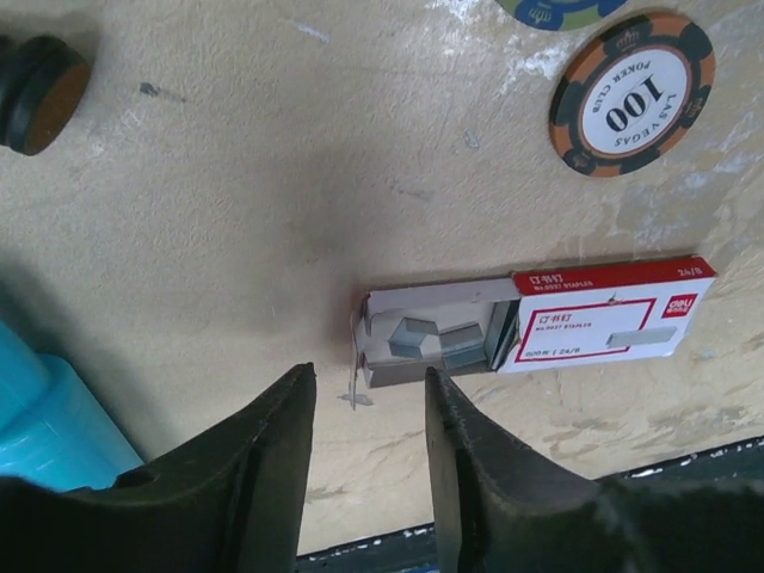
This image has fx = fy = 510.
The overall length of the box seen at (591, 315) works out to 11.4 cm.
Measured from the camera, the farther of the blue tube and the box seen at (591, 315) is the box.
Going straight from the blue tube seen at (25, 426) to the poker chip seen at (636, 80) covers 17.0 cm.
